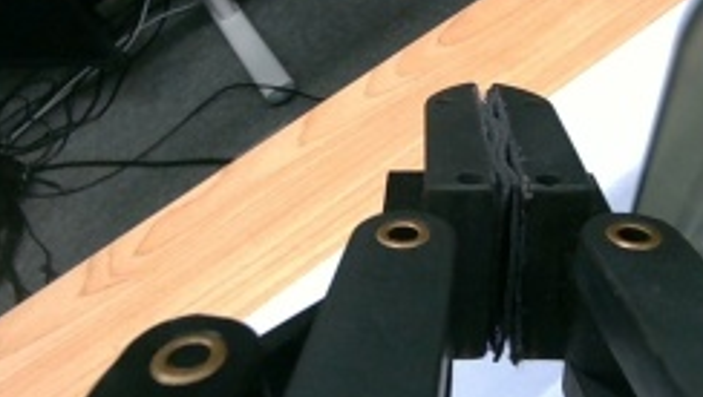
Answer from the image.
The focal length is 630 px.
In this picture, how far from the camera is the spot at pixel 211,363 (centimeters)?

The spot at pixel 211,363 sits about 6 cm away.

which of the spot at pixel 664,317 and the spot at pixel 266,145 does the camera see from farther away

It would be the spot at pixel 266,145.

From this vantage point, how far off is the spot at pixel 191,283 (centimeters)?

Roughly 29 cm from the viewpoint.

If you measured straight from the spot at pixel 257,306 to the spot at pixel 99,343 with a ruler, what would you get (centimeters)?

About 7 cm apart.

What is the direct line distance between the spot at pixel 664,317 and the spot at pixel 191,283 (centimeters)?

The distance is about 25 cm.

